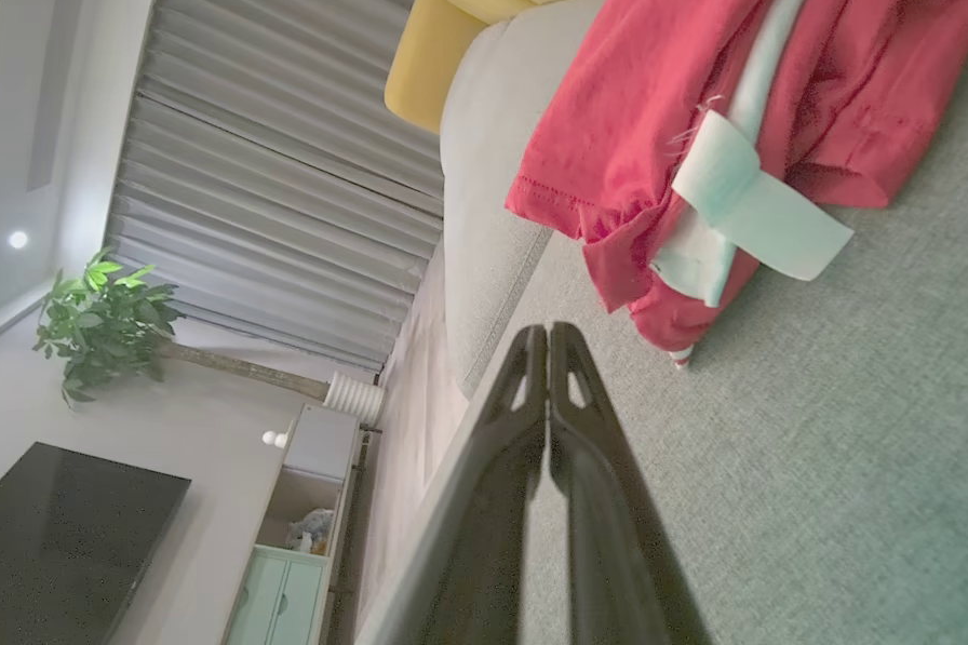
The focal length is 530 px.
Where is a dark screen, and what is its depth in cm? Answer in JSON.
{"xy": [36, 538], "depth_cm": 205.3}
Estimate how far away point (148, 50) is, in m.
3.104
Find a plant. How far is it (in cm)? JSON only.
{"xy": [104, 327], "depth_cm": 280.9}
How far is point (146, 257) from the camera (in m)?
3.597
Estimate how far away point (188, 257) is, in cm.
364.5
